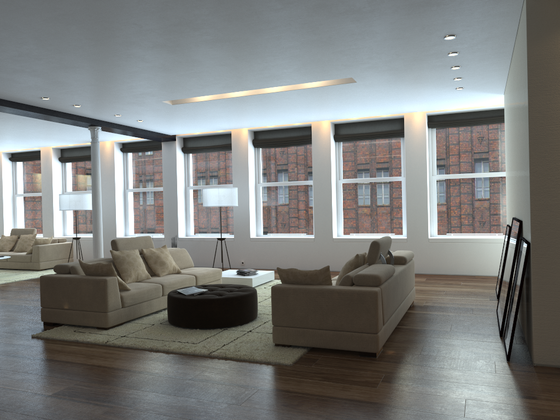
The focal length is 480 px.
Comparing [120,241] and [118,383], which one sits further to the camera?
[120,241]

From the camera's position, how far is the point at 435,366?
3.95 meters

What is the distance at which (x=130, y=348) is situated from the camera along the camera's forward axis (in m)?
4.66

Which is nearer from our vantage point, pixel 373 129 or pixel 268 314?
pixel 268 314

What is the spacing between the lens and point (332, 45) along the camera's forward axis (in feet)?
16.6

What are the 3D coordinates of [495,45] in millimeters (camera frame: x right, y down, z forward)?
(2295, -1759, 5173)

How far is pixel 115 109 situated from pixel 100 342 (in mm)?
4416

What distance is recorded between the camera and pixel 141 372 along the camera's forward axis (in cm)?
397

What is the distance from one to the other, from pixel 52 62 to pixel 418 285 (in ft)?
19.9

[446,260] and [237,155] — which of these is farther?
[237,155]

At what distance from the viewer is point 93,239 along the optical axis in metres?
9.01

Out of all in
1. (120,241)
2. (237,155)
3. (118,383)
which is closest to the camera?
(118,383)

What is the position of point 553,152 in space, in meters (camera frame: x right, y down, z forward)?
(2.16, -0.45, 3.84)

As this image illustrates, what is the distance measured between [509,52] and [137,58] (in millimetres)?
4152

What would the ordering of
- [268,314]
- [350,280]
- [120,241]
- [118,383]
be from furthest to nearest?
1. [120,241]
2. [268,314]
3. [350,280]
4. [118,383]

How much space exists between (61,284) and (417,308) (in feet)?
14.1

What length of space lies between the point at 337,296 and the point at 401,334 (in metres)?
1.09

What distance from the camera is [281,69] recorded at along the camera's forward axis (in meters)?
5.89

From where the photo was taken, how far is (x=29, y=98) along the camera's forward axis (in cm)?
706

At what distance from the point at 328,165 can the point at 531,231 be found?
6.02 m

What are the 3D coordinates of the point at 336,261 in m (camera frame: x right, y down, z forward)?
(1.12, 1.02, 9.70)

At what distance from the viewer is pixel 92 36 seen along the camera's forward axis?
183 inches

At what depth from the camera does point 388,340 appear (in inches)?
186
